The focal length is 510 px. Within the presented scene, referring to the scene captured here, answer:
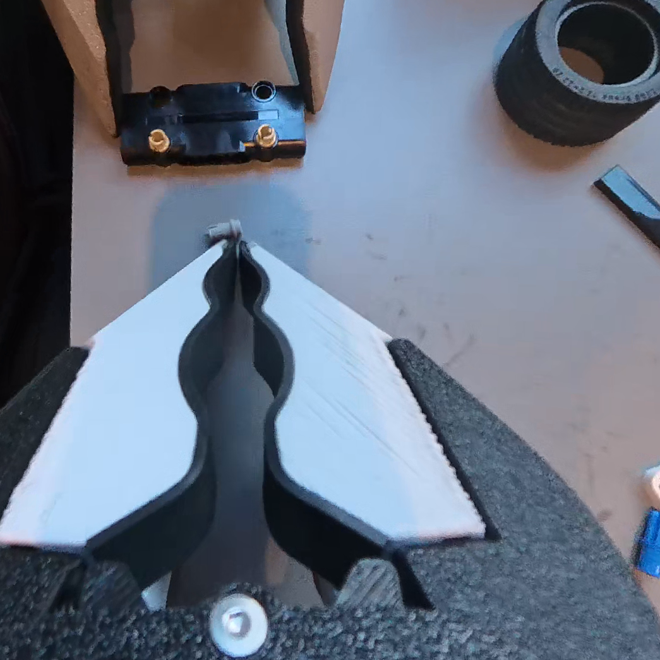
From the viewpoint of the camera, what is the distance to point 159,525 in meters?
0.066

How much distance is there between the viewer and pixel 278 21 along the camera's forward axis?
0.165 m

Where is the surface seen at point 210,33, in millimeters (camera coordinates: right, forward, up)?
(-41, 161, 100)

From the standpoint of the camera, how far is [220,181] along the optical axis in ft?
0.504

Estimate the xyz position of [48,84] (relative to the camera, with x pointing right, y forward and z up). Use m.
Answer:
(-0.152, 0.241, 0.132)

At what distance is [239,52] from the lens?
16.1 centimetres

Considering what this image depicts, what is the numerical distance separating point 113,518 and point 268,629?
0.024 metres

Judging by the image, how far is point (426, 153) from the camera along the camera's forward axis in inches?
6.47

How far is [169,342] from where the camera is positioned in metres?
0.093

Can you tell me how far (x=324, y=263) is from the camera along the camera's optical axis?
0.507 ft

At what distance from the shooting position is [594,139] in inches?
6.54
